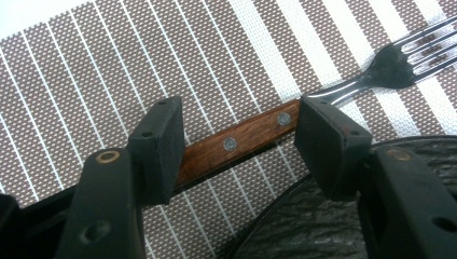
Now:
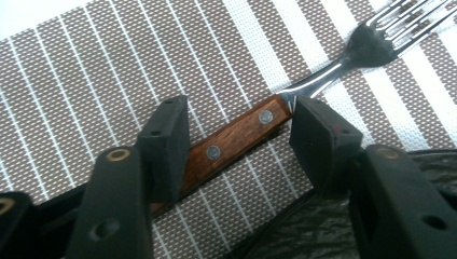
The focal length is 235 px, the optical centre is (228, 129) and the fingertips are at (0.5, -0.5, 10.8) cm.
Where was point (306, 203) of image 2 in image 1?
[306, 185]
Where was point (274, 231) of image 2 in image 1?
[275, 211]
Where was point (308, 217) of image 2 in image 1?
[308, 198]
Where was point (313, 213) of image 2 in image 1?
[312, 194]
